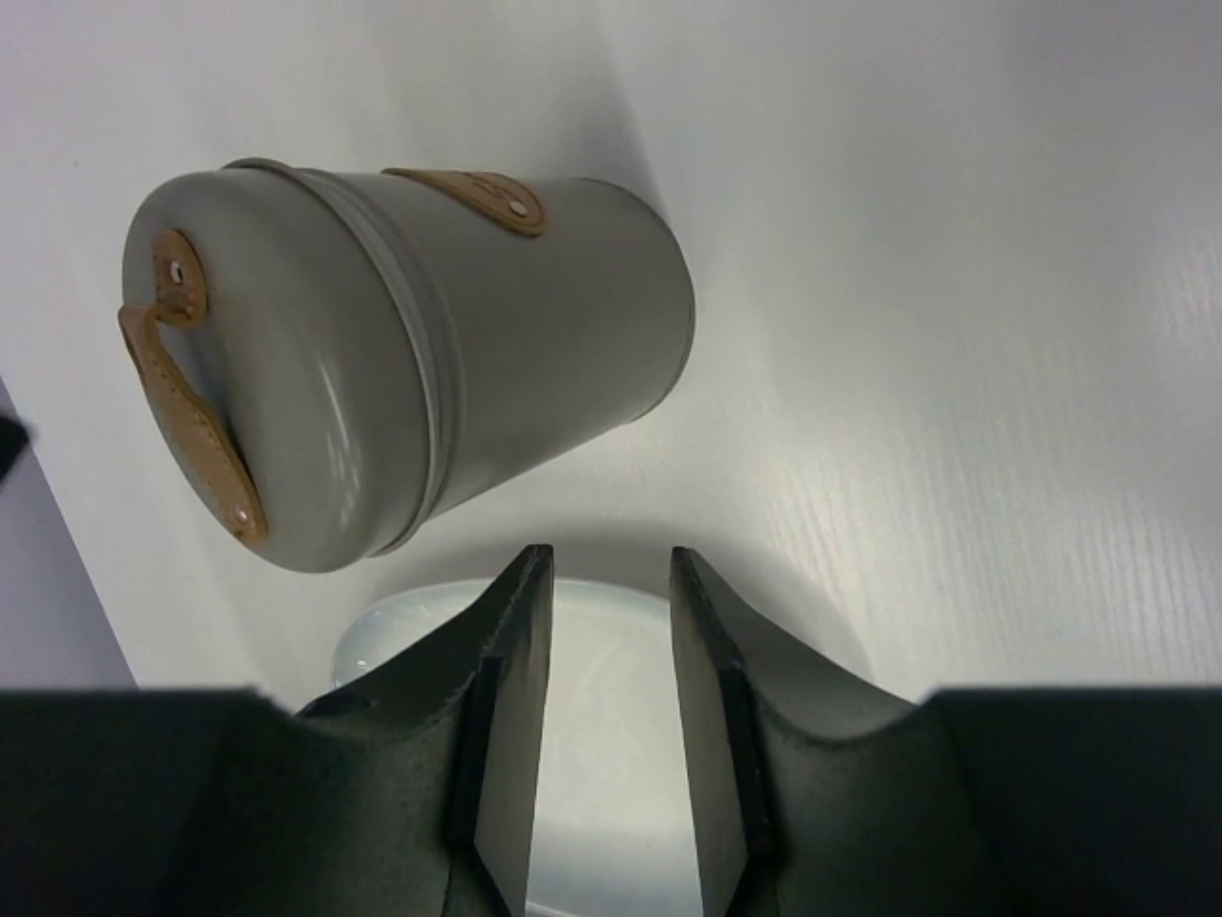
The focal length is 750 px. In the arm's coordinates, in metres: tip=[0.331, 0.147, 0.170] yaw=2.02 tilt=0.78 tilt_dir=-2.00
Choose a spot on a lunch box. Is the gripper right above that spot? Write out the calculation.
Lunch box: at (518, 327)
Where the gripper would land: (840, 412)
Gap right in the picture ≈ -0.057 m
Gap up in the picture ≈ 0.039 m
Picture right, in the arm's axes = (cos(yaw), sin(yaw)) = (cos(2.02), sin(2.02)) = (-0.434, 0.901)
Picture up, in the arm's axes = (-sin(yaw), cos(yaw)) = (-0.901, -0.434)
Move = gap right × picture right + gap up × picture up = -0.057 × (-0.434, 0.901) + 0.039 × (-0.901, -0.434) = (-0.010, -0.068) m
Goal = tip + move = (0.331, 0.147) + (-0.010, -0.068) = (0.321, 0.079) m
Length of the move = √((-0.010)² + (-0.068)²) = 0.069 m
Lined up (within 0.02 m)? 0.069 ≥ 0.02, so no
